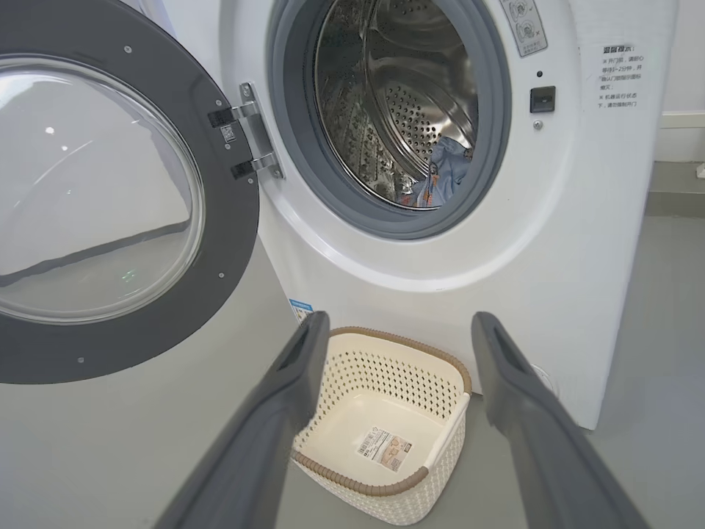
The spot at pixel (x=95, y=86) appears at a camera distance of 39 centimeters.
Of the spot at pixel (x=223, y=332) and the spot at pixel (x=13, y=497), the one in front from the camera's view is the spot at pixel (x=13, y=497).
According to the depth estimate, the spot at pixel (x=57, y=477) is 66 centimeters from the camera.
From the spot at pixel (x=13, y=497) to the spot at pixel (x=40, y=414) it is 21 centimeters.
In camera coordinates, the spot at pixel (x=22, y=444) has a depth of 75 centimeters.
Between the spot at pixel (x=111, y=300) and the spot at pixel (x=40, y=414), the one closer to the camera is the spot at pixel (x=111, y=300).
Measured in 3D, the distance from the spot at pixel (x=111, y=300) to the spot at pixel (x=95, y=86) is 24 centimeters.
